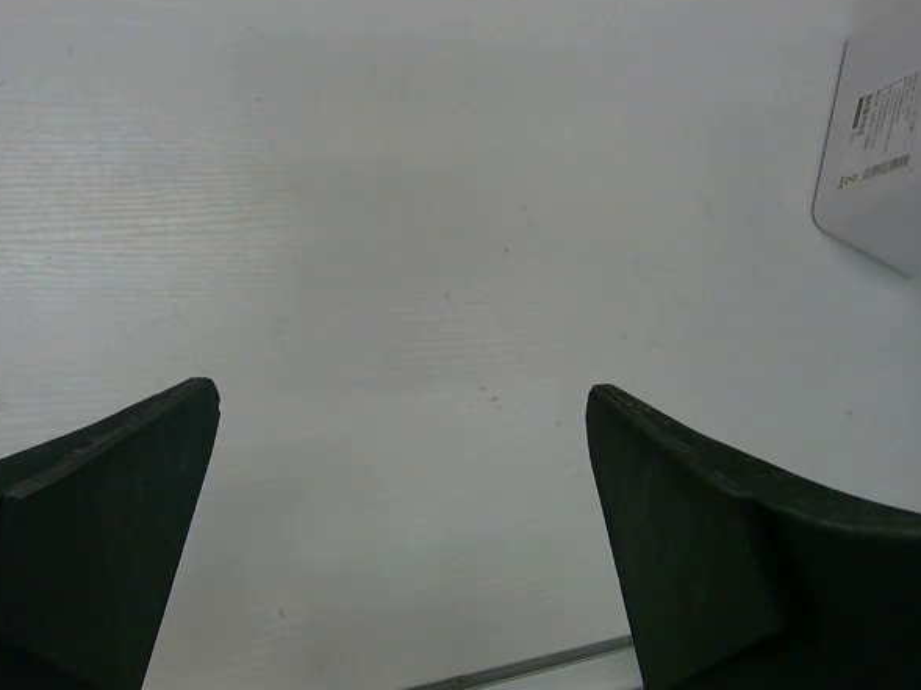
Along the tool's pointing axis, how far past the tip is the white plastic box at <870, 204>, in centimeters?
approx. 18.2 centimeters
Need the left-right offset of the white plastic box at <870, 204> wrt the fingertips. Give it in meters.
right by 0.252 meters
